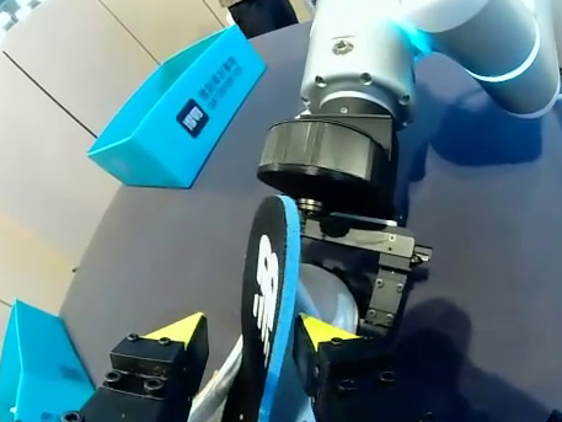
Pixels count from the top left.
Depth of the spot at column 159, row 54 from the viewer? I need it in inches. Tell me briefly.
The spot at column 159, row 54 sits about 65 inches away.
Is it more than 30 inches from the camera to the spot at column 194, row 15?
yes
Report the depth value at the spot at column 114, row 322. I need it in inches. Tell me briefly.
Close to 13 inches.
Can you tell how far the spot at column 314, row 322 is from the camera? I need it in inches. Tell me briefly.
That's 4 inches.
